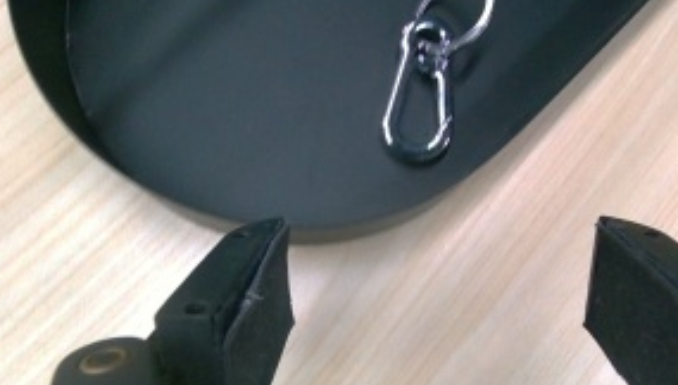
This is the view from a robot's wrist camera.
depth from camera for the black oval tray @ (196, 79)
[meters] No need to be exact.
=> 0.17
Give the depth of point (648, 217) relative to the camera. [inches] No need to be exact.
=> 7
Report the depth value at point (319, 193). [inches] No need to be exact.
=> 7
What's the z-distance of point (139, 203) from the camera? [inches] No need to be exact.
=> 6
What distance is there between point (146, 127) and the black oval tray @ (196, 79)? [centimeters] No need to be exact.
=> 2
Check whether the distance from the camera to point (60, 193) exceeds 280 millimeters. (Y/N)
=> N.
